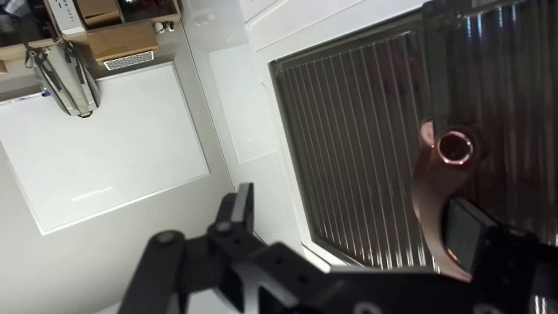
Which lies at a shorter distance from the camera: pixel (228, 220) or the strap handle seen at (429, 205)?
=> Pixel (228, 220).
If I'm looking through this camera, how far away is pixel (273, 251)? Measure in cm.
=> 9.5 centimeters.
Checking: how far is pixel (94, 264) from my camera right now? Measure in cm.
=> 219.1 centimeters.
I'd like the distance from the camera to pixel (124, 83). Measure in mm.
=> 2059 millimeters.
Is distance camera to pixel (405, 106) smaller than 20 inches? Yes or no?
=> Yes.
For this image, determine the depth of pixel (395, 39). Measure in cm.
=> 18.1 centimeters.
